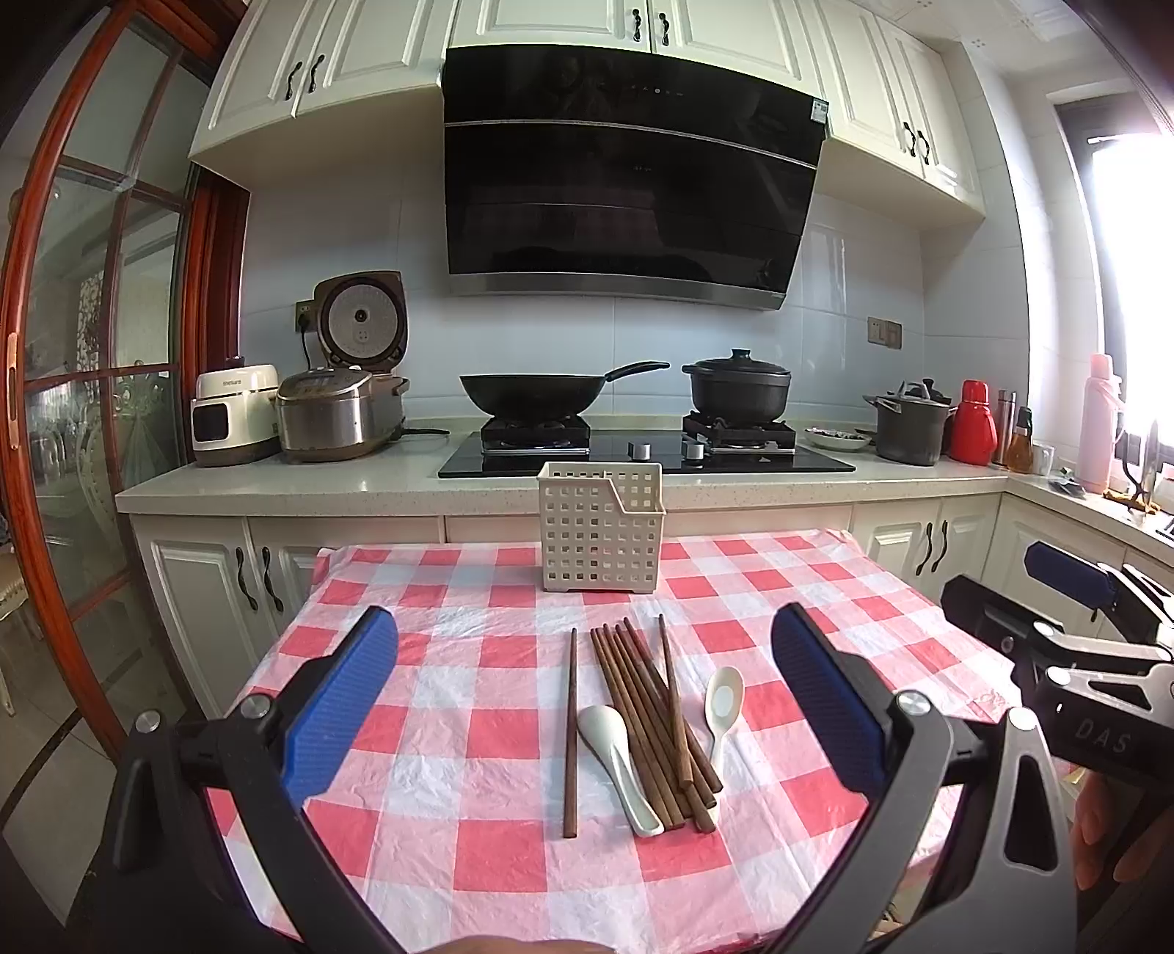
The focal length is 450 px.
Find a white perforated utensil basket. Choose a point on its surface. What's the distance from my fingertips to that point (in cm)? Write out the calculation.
Where the fingertips would meet: pixel (584, 601), depth ≈ 13.1 cm
White perforated utensil basket: pixel (601, 514), depth ≈ 52.3 cm
Ahead = object depth − fingertip depth = 52.3 − 13.1 = 39.2 cm
Right of the fingertips ≈ 1.9 cm
Down from the fingertips ≈ 0.2 cm
Distance = √(ahead² + right² + down²) = √(39.2² + 1.9² + 0.2²) = 39.2 cm
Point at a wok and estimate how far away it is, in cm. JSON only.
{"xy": [527, 398], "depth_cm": 84.1}
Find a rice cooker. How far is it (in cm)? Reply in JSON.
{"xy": [234, 415], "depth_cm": 78.3}
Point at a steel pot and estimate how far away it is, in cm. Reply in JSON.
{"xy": [910, 422], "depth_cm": 87.0}
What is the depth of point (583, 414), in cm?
125.7
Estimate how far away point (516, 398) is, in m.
0.843
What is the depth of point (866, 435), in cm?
111.7
